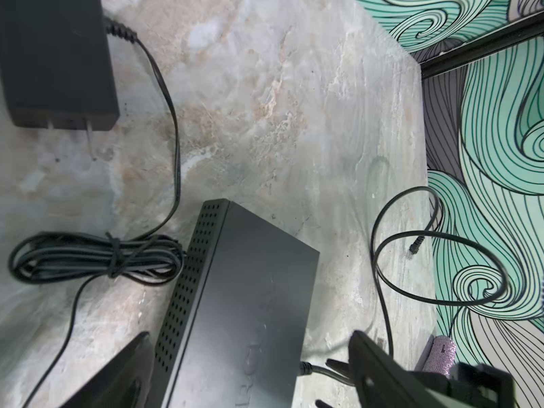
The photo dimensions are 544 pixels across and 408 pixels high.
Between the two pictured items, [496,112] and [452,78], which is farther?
[452,78]

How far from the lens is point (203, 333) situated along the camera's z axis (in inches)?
4.56

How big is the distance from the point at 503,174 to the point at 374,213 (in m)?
0.413

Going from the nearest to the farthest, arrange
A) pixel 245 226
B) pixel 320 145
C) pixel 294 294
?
1. pixel 245 226
2. pixel 294 294
3. pixel 320 145

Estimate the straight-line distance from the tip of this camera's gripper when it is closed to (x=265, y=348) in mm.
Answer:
66

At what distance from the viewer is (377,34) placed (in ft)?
1.258

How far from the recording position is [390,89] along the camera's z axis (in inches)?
16.28

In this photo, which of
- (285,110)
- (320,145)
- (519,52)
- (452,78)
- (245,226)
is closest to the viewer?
(245,226)

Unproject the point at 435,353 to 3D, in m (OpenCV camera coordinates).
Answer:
(0.333, 0.288, 0.499)

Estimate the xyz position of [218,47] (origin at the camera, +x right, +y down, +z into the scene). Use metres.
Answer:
(-0.039, -0.104, 0.161)

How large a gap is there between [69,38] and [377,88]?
39.0cm

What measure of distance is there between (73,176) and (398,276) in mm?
448

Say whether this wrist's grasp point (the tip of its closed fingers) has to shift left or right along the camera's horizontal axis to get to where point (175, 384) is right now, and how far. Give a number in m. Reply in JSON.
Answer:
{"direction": "left", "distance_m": 0.036}

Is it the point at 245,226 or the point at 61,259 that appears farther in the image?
the point at 245,226

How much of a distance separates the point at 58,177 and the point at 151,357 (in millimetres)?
84

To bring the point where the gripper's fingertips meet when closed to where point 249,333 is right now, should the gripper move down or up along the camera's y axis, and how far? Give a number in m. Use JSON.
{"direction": "down", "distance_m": 0.022}

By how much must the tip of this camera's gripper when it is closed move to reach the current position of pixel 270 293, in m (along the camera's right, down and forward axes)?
(0.008, 0.003, 0.061)

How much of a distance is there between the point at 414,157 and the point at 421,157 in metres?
0.051

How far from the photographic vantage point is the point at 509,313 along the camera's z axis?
56.0 cm

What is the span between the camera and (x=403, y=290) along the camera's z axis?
16.37 inches

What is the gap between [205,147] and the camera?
0.490ft

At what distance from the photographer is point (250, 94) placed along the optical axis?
0.181 meters

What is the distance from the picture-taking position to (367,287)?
1.041 ft

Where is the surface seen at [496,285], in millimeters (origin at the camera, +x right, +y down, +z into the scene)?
(506, 173, 568)

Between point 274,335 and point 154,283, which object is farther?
point 274,335

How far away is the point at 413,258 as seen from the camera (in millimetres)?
465

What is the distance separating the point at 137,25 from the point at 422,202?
1.872ft
